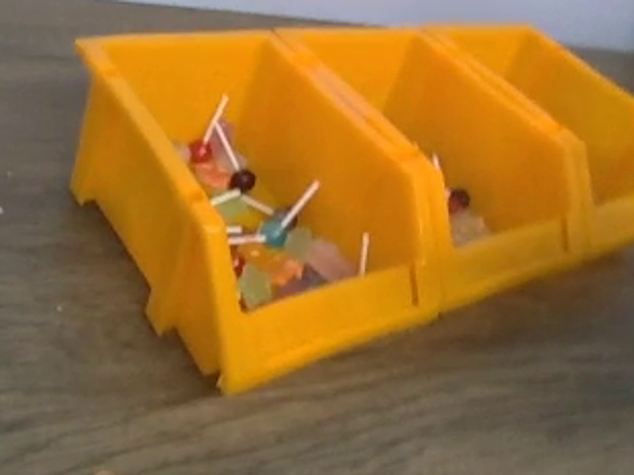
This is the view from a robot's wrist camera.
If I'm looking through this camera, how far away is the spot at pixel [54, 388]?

32.2 cm, roughly.

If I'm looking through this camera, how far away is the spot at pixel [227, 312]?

30.8 cm, roughly.

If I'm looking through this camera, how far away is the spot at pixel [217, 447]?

32.6 cm, roughly.

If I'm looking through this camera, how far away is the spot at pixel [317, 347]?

33.9 cm, roughly.

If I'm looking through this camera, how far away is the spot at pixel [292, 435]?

34.2 cm, roughly.

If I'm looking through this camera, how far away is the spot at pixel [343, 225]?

40.9 cm, roughly.

